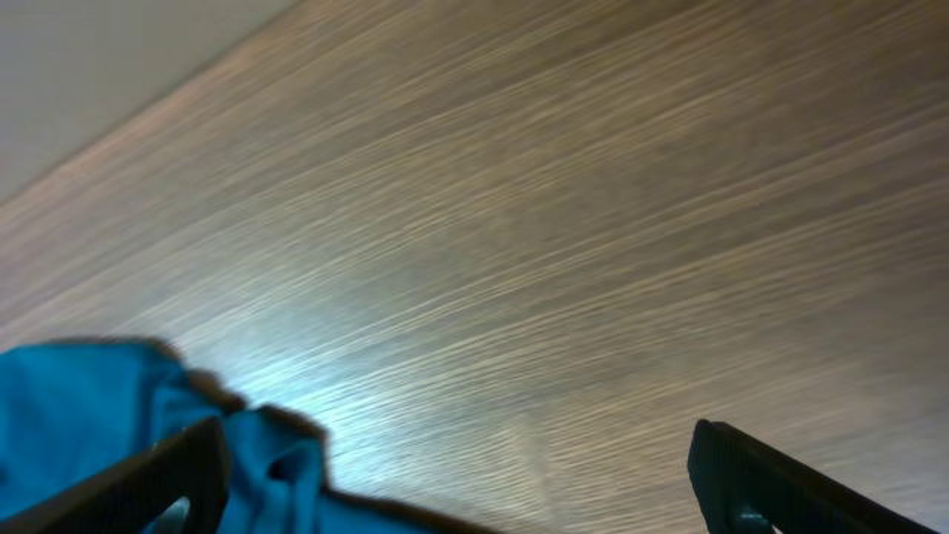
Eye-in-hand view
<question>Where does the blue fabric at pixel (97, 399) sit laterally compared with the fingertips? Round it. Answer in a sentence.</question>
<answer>The side-to-side move that centers the gripper on the blue fabric is 9 inches left.</answer>
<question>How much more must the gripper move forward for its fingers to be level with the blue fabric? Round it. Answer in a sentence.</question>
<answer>In the pointing direction, the distance still to close between the jaws and the blue fabric is 7 inches.</answer>
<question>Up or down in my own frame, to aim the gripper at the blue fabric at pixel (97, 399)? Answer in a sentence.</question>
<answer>For pointing at the blue fabric at pixel (97, 399), the required vertical shift in the end effector's frame is down.</answer>
